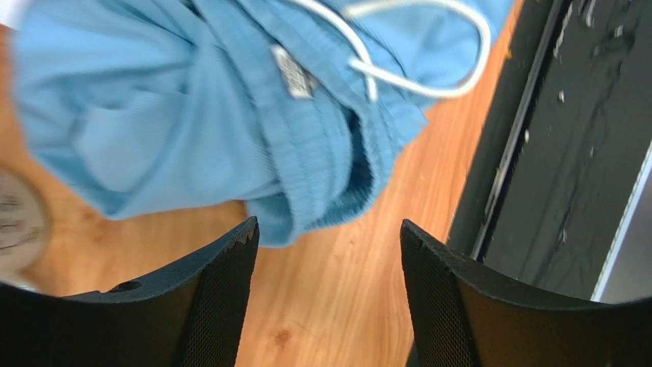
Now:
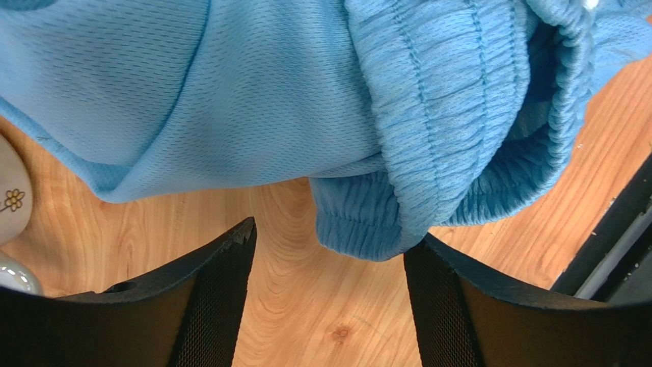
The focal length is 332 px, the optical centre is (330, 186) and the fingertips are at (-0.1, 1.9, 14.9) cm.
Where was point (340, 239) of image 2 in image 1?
[267, 236]
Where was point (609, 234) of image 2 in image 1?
[461, 239]
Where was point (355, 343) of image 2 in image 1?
[294, 345]
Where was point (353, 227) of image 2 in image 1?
[274, 230]
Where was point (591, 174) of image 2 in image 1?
[434, 196]
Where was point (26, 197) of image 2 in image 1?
[41, 234]
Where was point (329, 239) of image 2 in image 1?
[263, 240]
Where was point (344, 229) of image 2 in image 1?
[268, 228]
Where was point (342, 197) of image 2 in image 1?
[265, 211]
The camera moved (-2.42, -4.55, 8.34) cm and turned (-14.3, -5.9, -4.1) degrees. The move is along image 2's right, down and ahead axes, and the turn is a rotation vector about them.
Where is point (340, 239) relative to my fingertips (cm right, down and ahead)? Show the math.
In image 1: (267, 236)
Lens distortion: small
With the camera's turn undone = (267, 236) rotated by (14.3, 5.9, 4.1) degrees = (302, 149)
Disparity in y = 149 - 239 = -90 px
Pixels from centre = 149 - 186 = -37 px
Depth = (focal length * move down - pixels from centre * move ahead) / disparity = (332 * (-4.55) - (-37) * 8.34) / (-90) = (-1510.6 - (-308.58)) / (-90) = -1202.02 / (-90) = 13.4 cm
Right of the camera = (x - centre x) * depth / focal length = (340 - 330) * 13.4 / 332 = 0.4 cm
Down from the camera = (y - centre y) * depth / focal length = (239 - 186) * 13.4 / 332 = 2.1 cm
From the fingertips = (right, down, depth) - fingertips = (0.4, 2.1, 13.4) - (-0.1, 1.9, 14.9) = (0.5, 0.2, -1.5) cm
Is that point where the fingertips would close? maybe
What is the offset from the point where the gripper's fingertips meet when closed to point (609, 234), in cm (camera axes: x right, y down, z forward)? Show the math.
In image 1: (461, 239)
Lens distortion: small
With the camera's turn undone = (461, 239) rotated by (14.3, 5.9, 4.1) degrees = (499, 167)
Disparity in x = 499 - 609 = -110 px
Pixels from centre = 499 - 330 = 169 px
Depth = (focal length * move right - pixels from centre * move ahead) / disparity = (332 * (-2.42) - 169 * 8.34) / (-110) = (-803.44 - 1409.46) / (-110) = -2212.9 / (-110) = 20.1 cm
Right of the camera ≈ 17.1 cm
Down from the camera ≈ 3.0 cm
From the fingertips = (right, down, depth) - fingertips = (17.1, 3.0, 20.1) - (-0.1, 1.9, 14.9) = (17.2, 1.1, 5.2) cm
Is that point where the fingertips would close? no
